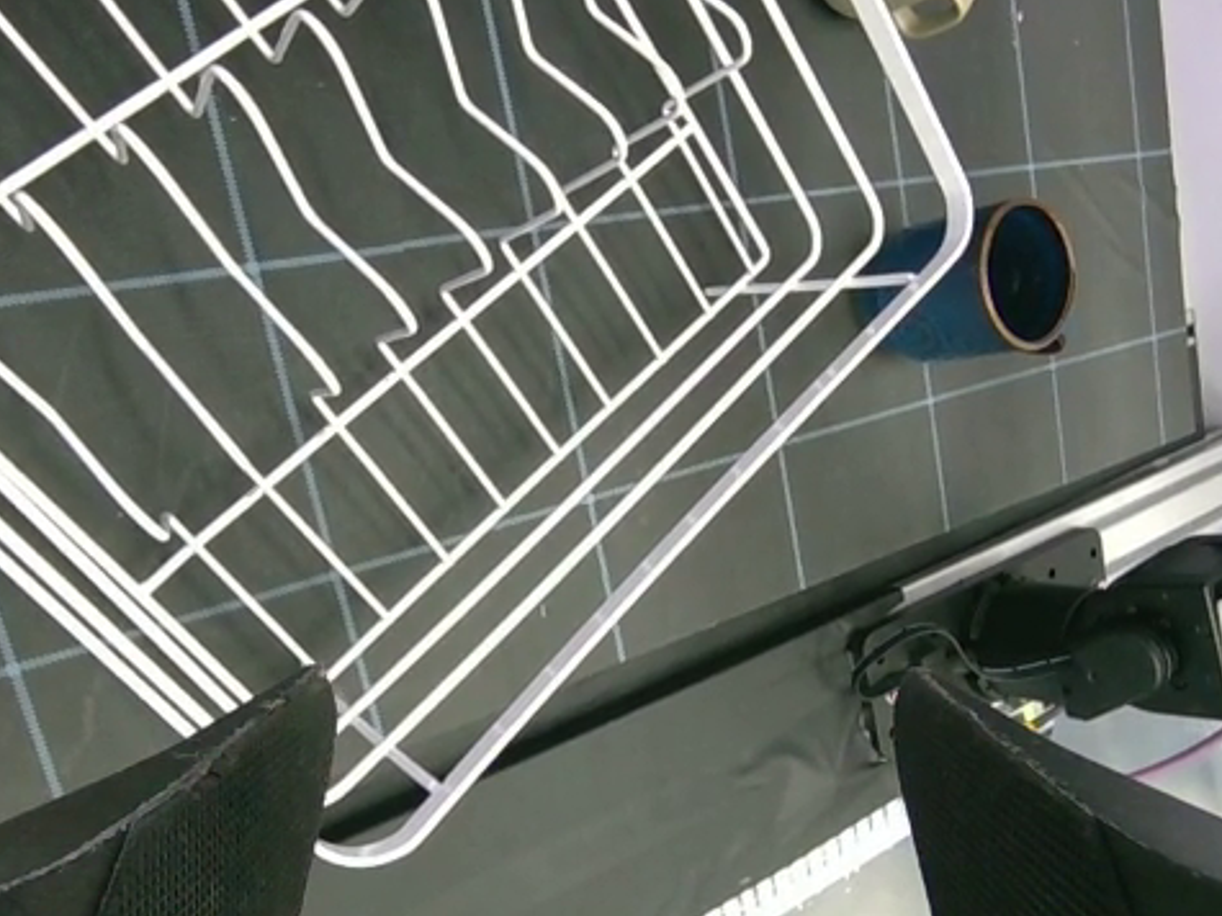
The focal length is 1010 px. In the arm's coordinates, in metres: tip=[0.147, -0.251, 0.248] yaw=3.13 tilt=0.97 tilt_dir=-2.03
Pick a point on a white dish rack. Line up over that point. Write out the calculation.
White dish rack: at (99, 590)
Spot straight below the gripper: (246, 610)
Offset right in the picture ≈ -0.045 m
Offset up in the picture ≈ 0.008 m
Picture right, in the arm's axes = (cos(yaw), sin(yaw)) = (cos(3.13), sin(3.13)) = (-1.000, 0.012)
Picture up, in the arm's axes = (-sin(yaw), cos(yaw)) = (-0.012, -1.000)
Move = offset right · picture right + offset up · picture up = -0.045 · (-1.000, 0.012) + 0.008 · (-0.012, -1.000) = (0.045, -0.009) m
Goal = tip + move = (0.147, -0.251) + (0.045, -0.009) = (0.192, -0.260) m
Distance to move = √(0.045² + (-0.009)²) = 0.046 m
Lined up before moving (within 0.02 m)? 0.046 ≥ 0.02, so no
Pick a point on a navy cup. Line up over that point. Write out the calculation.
Navy cup: at (960, 320)
Spot straight below the gripper: (246, 610)
Offset right in the picture ≈ 0.283 m
Offset up in the picture ≈ 0.121 m
Picture right, in the arm's axes = (cos(yaw), sin(yaw)) = (cos(3.13), sin(3.13)) = (-1.000, 0.012)
Picture up, in the arm's axes = (-sin(yaw), cos(yaw)) = (-0.012, -1.000)
Move = offset right · picture right + offset up · picture up = 0.283 · (-1.000, 0.012) + 0.121 · (-0.012, -1.000) = (-0.284, -0.118) m
Goal = tip + move = (0.147, -0.251) + (-0.284, -0.118) = (-0.137, -0.369) m
Distance to move = √((-0.284)² + (-0.118)²) = 0.308 m
Lined up before moving (within 0.02 m)? 0.308 ≥ 0.02, so no
